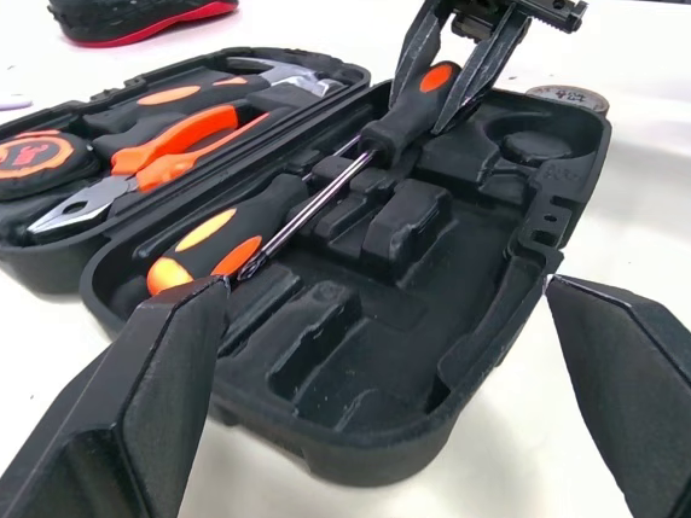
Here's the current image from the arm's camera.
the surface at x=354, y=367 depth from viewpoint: 16 centimeters
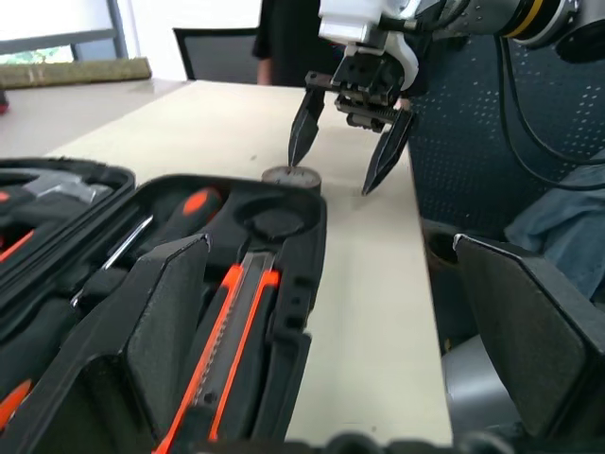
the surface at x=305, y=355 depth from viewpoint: 15 centimeters
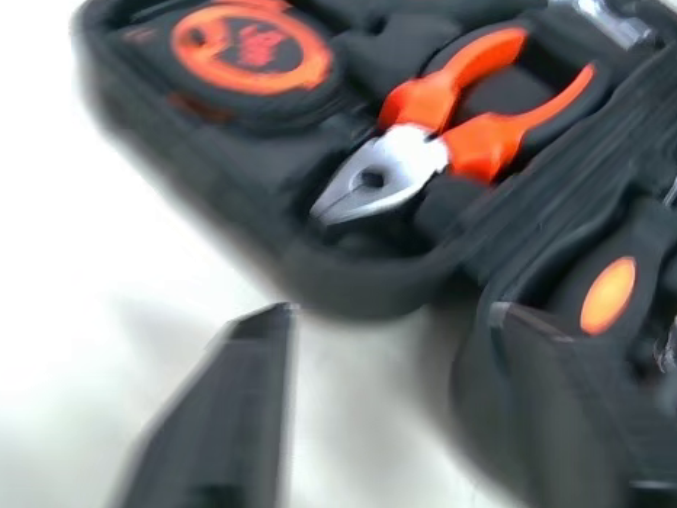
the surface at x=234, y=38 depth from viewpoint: 18 centimeters
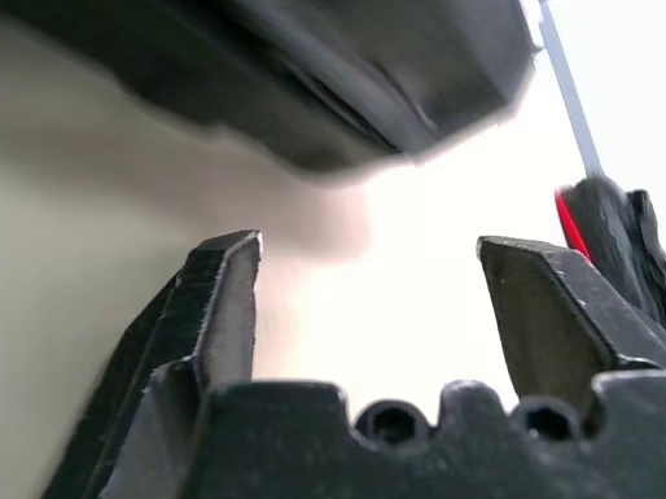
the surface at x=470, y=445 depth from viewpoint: 5 centimeters
